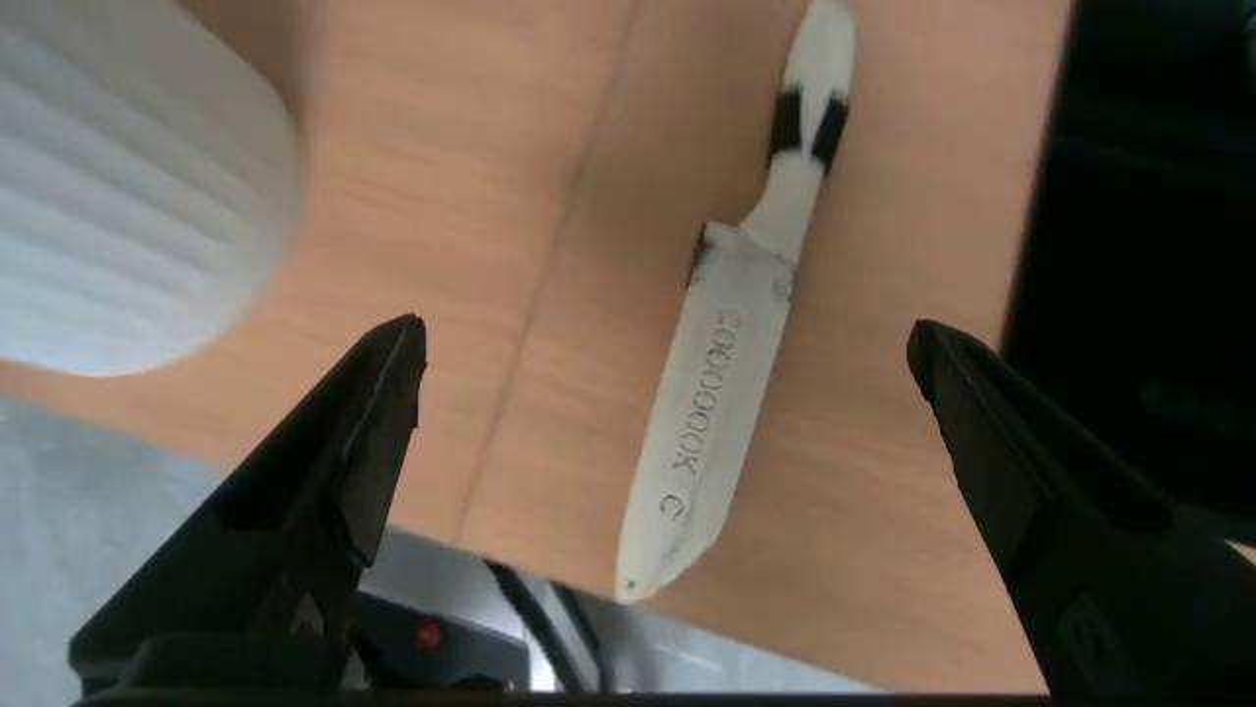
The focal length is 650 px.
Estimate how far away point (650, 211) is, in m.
0.324
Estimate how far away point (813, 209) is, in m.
0.319
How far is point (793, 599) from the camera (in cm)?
29.4
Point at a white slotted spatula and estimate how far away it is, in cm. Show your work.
Pixel: (727, 340)
Endpoints: (689, 288), (785, 317)
Apparent size = sqrt((785 - 689)**2 + (317 - 288)**2) = 100 px
True size ~ 4.5 cm
Depth = focal length * true size / apparent size = 650 * 4.5 / 100 = 29.2 cm
